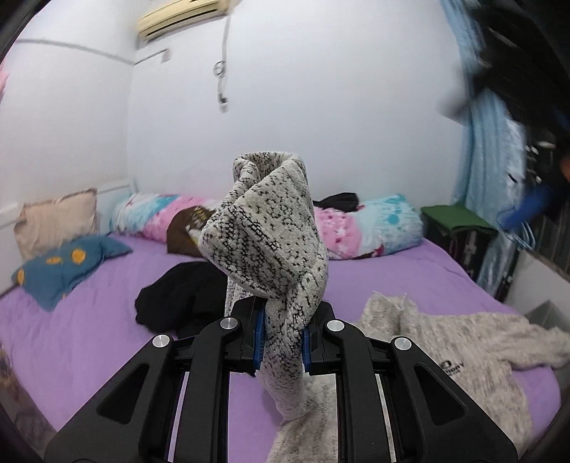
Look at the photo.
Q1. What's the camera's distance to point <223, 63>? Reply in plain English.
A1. I'd say 111.0 cm.

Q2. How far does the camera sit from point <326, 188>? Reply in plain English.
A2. It's about 131.4 cm away.

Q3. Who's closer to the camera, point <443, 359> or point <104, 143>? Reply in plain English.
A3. Point <443, 359>, I think.

